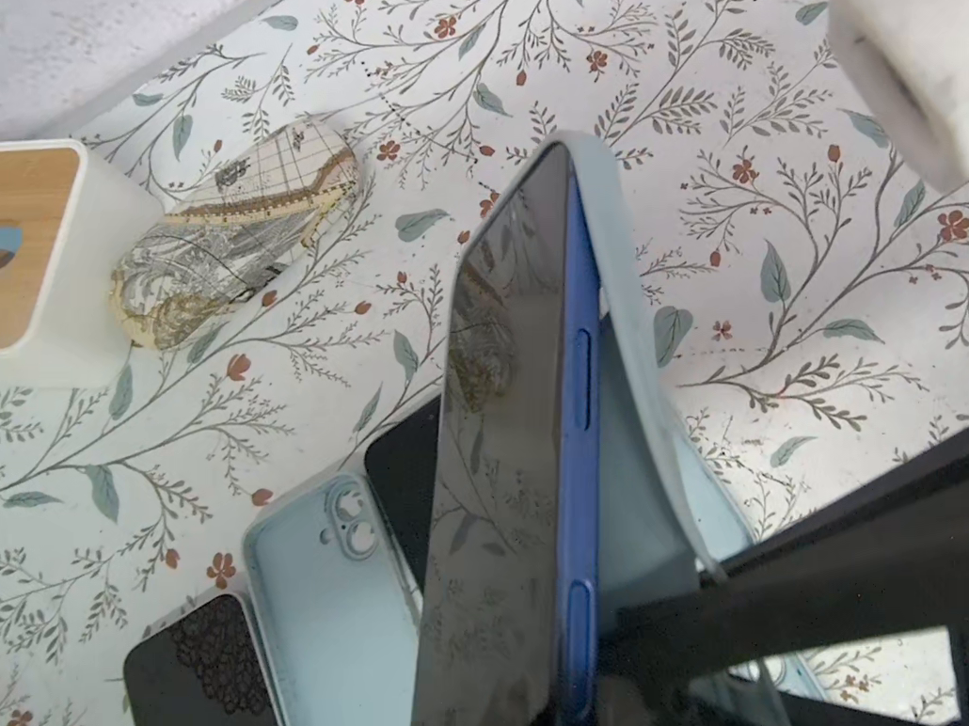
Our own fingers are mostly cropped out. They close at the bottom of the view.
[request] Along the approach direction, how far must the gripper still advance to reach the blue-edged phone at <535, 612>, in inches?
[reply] About 0.6 inches.
